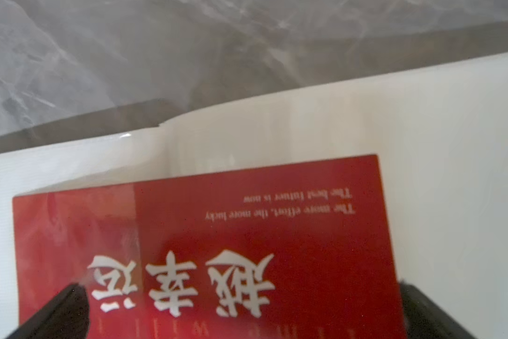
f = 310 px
From the viewpoint of this photo, the inserted red card @ (235, 270) is 4 in away.
